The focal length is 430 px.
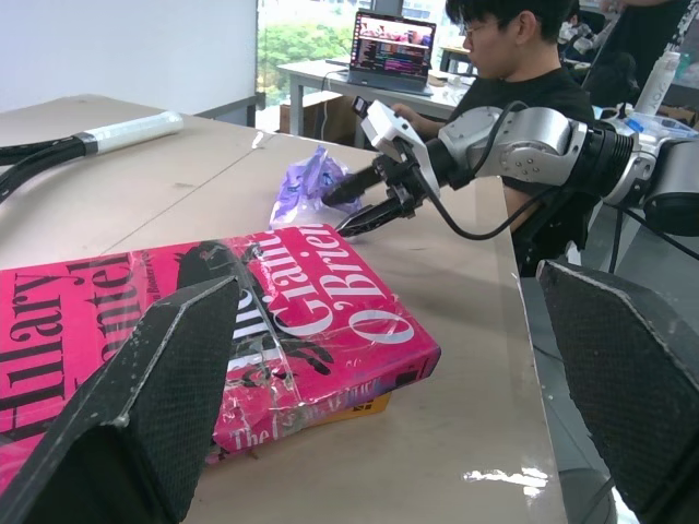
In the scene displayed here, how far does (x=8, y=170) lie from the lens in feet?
1.403

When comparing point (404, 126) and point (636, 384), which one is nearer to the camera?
point (636, 384)

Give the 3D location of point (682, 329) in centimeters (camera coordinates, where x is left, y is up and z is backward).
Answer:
(-5.1, -1.0, -6.6)

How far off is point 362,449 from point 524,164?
267 millimetres

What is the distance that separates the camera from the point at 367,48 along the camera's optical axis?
154.9 centimetres

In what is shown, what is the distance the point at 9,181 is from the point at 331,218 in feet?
1.040

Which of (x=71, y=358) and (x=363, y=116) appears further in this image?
(x=363, y=116)

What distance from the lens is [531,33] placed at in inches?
32.26

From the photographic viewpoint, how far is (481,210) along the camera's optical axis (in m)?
0.552

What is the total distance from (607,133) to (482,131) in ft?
0.324

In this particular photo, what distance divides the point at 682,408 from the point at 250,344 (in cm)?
20.0

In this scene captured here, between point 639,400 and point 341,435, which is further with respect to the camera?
point 341,435

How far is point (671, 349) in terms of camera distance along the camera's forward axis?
2.43 inches

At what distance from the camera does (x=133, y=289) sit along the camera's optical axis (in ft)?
0.818

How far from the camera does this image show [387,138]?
350 mm

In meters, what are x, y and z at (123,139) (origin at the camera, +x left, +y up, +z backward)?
(0.299, 0.166, -0.567)

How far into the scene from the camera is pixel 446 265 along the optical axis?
425mm

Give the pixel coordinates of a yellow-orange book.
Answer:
(347,412)
